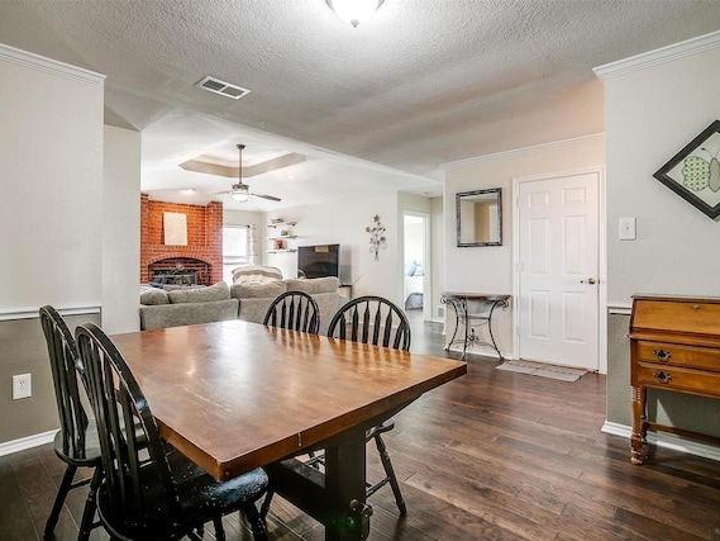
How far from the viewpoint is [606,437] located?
2.49 m

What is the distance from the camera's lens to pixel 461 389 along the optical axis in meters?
3.40

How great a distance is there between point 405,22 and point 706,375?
89.0 inches

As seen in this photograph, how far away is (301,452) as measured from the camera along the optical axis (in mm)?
918

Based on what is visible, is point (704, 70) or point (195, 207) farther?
point (195, 207)

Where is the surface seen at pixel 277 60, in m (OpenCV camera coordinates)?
(-0.49, -1.24, 2.35)

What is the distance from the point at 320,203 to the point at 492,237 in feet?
14.1

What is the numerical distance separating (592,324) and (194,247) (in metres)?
7.34

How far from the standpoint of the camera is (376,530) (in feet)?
5.37

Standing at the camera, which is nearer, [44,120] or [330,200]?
[44,120]

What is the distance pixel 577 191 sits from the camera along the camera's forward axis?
4040 mm

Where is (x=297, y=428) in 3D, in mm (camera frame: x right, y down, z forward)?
(-143, 364, 917)

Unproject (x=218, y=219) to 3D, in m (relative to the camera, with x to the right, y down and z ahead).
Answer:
(-3.11, -1.11, 8.68)

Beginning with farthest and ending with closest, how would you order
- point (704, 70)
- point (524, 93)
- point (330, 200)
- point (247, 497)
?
point (330, 200)
point (524, 93)
point (704, 70)
point (247, 497)

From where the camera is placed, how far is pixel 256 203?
8.74m

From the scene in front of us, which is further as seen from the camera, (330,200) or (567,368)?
(330,200)

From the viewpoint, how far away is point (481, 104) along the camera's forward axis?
120 inches

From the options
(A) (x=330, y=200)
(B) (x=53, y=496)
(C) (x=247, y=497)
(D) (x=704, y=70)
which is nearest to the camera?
(C) (x=247, y=497)

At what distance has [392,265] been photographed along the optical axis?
6.95 metres

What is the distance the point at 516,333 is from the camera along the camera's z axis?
446 centimetres

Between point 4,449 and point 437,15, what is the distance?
3.26 metres

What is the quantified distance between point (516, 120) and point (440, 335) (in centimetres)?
331

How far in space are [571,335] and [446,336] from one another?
4.73 ft
